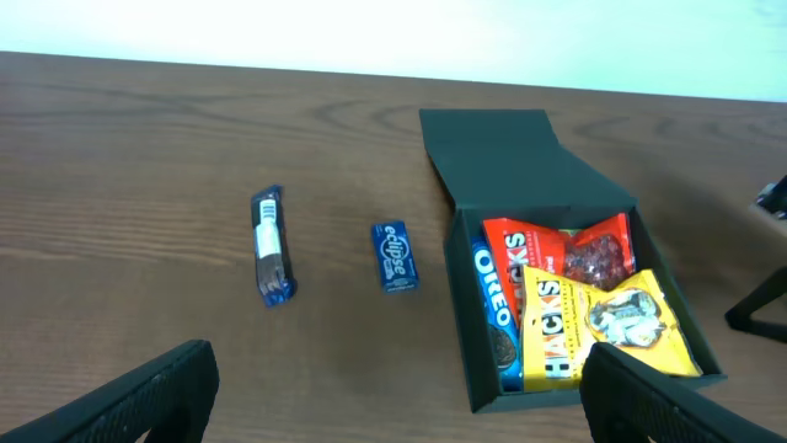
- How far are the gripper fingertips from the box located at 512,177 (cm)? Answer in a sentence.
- The box located at 512,177 is located 41.4cm from the end effector's fingertips.
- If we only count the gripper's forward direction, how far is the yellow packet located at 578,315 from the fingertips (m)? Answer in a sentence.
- Depth-wise, along the approach, the yellow packet located at 578,315 lies in front of the fingers by 0.215m.
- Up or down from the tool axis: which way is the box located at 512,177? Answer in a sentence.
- For pointing at the box located at 512,177, the required vertical shift in the tool frame is down.
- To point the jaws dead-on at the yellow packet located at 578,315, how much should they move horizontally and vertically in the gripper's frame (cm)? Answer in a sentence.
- The sideways and vertical offset from the gripper's axis to the yellow packet located at 578,315 is 16.5cm right and 16.2cm down.
